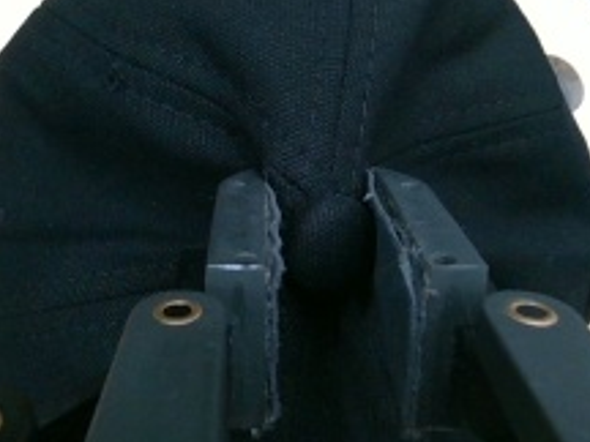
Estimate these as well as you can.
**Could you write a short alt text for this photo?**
A robot gripper's two jaws are positioned on either side of the button on top of a dark cap.

**depth from camera for point <244, 380>
I need it in cm.**
8.0 cm.

**Looking at this photo, what's the depth of point <228, 47>? I need it in cm.**
11.0 cm.

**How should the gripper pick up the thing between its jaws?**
Close gently on the button and fabric, then lift

**The black cap at <277, 58> — depth? I need it in cm.**
10.9 cm.

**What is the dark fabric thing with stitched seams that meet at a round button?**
A black cap

